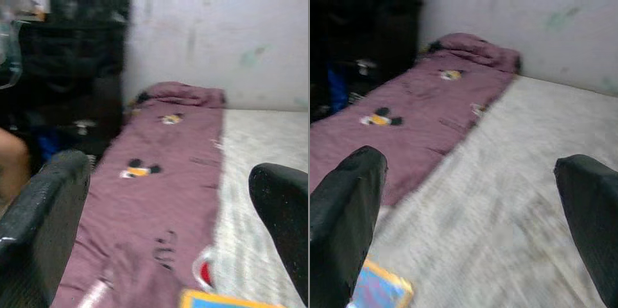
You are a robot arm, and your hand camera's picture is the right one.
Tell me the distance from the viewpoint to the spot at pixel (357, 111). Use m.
0.860 meters
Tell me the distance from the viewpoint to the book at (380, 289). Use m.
0.419 meters
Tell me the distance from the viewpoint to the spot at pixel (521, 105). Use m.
1.041 meters
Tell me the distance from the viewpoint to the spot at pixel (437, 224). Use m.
0.542 meters
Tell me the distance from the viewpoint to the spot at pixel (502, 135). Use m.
0.850 meters
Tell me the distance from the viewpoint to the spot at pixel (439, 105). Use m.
0.919 meters
